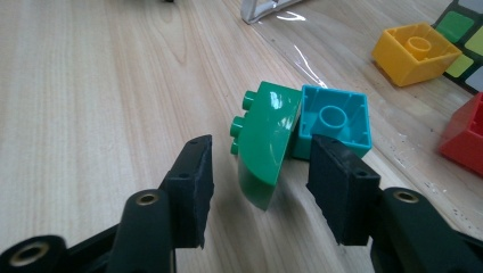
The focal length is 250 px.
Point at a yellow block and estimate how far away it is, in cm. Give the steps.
Position in the image: (416, 54)
Endpoints: (386, 29), (437, 76)
Span in pixels = sqrt((437 - 386)^2 + (76 - 29)^2) = 69 px
True span: about 4.3 cm
Distance from the camera = focal length * true span / span in pixels = 250 * 4.3 / 69 = 15.6 cm
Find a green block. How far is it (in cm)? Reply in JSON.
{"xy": [264, 141], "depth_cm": 9.8}
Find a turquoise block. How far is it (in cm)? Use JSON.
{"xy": [335, 117], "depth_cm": 11.9}
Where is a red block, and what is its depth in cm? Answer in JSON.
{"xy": [464, 133], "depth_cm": 11.2}
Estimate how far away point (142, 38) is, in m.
0.178
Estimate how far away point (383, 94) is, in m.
0.152
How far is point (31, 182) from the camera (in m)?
0.119
